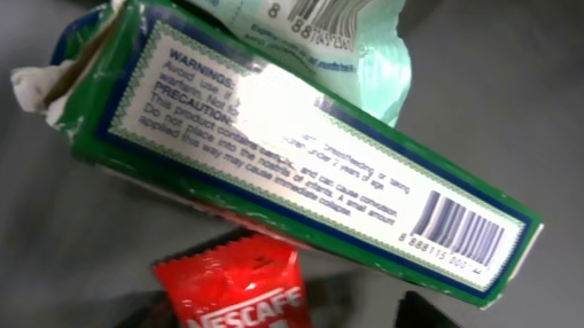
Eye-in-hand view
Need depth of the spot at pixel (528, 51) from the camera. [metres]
Its depth is about 0.110 m.

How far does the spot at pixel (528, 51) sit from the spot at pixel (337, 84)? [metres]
Best guess: 0.077 m.

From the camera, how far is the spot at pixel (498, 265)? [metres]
Maybe 0.079 m.

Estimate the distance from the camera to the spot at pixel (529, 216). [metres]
Roughly 0.080 m.

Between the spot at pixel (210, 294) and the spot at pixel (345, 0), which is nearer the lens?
The spot at pixel (345, 0) is the nearer one.

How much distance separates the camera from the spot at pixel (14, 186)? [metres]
Maybe 0.077 m.

